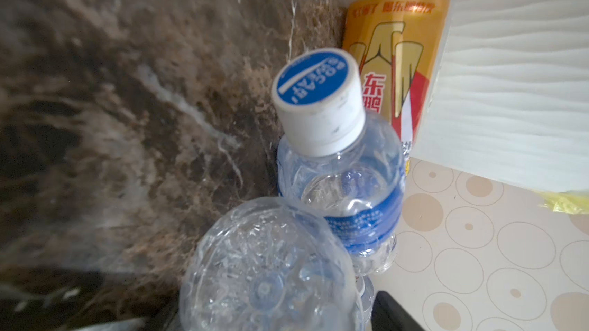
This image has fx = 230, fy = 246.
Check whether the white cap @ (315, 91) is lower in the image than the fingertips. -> No
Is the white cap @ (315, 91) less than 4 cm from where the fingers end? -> No
